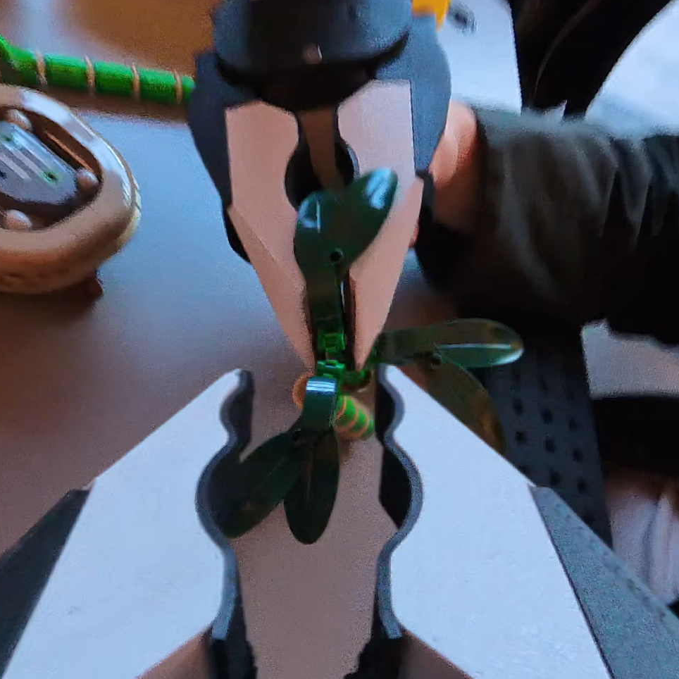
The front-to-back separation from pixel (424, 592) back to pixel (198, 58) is 6.2in.
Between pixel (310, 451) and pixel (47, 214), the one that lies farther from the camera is pixel (47, 214).
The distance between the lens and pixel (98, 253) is 10.3in.
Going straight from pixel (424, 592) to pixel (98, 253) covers 9.3in.
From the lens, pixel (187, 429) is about 4.2in away.
